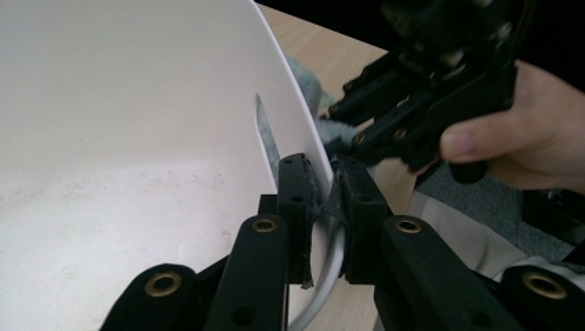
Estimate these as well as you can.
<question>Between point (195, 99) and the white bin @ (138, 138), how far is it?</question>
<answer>about 6 centimetres</answer>
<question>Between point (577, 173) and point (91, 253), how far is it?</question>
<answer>about 32 centimetres</answer>
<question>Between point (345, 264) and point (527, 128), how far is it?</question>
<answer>about 13 centimetres</answer>
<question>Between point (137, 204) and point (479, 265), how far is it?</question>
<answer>about 35 centimetres</answer>
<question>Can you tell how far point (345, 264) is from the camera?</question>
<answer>about 8 centimetres</answer>
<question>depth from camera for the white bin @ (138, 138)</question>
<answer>about 24 centimetres</answer>
